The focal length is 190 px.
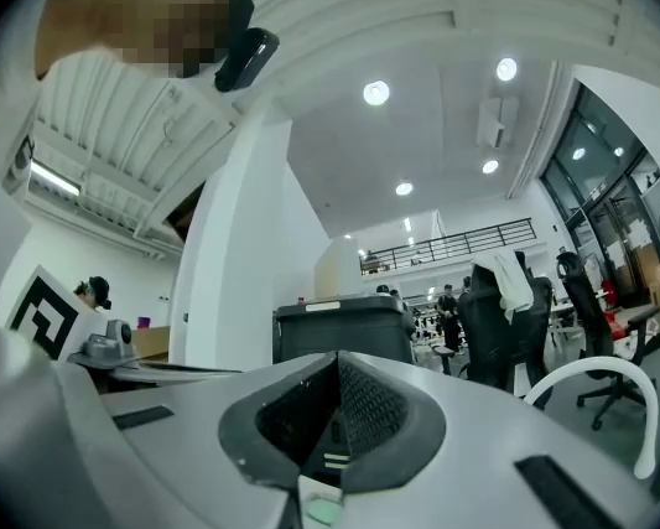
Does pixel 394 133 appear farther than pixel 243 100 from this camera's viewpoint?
Yes

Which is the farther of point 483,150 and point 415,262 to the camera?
point 415,262

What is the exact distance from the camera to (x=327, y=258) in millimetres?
2164

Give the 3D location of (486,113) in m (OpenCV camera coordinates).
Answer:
(3.377, -3.340, 2.617)

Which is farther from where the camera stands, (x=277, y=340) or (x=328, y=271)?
(x=328, y=271)

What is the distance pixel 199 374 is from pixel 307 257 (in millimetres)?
2636

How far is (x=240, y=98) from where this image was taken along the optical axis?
1.16 meters

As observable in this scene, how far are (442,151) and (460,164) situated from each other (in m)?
0.74

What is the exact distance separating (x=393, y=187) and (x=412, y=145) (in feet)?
4.67

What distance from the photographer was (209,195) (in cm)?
153.0

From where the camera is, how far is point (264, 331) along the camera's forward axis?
656 mm

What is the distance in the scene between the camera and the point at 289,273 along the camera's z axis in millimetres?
2232

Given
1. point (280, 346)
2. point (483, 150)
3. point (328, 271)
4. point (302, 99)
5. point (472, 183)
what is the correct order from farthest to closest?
point (472, 183) → point (483, 150) → point (328, 271) → point (302, 99) → point (280, 346)

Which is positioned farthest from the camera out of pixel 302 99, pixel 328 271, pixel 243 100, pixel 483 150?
pixel 483 150

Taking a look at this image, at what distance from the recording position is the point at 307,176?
485.6cm

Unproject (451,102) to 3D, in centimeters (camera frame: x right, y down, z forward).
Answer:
(246.4, -337.7, 266.8)

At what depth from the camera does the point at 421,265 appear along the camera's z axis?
17.315 ft

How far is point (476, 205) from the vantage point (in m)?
4.80

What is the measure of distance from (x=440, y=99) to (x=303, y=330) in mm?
4715

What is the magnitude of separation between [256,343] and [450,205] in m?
6.61

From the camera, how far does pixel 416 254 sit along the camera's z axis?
216.83 inches

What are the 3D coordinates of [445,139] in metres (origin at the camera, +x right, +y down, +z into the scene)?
(2.710, -2.996, 3.491)

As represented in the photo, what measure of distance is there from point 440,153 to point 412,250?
9.622 ft
